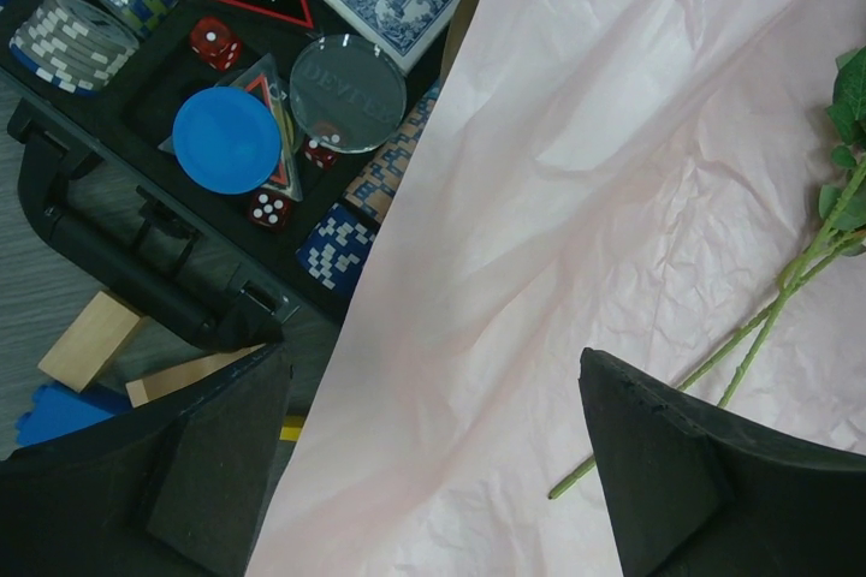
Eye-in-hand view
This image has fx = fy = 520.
1. Which way should the gripper drift, left or right, to steer clear of the wooden block seen at (83,354)?
Right
2. Would a person facing the camera need to reach to their right to get the wooden block seen at (83,354)?
Yes
